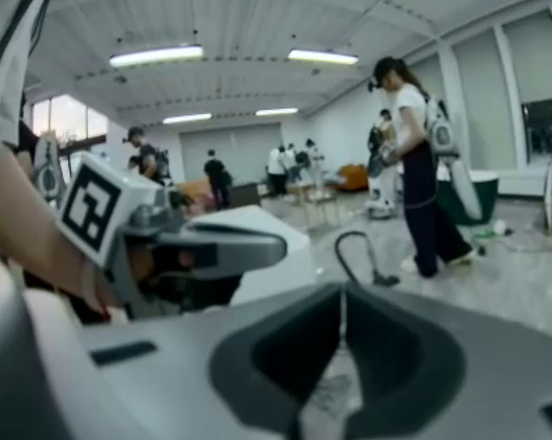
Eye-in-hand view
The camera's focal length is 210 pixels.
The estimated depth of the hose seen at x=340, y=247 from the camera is 2.13 metres.
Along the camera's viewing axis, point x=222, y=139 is 5.63 metres out.
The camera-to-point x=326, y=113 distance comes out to 5.53 metres.
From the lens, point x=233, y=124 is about 5.52 metres away.
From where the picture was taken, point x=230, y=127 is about 5.55 metres away.
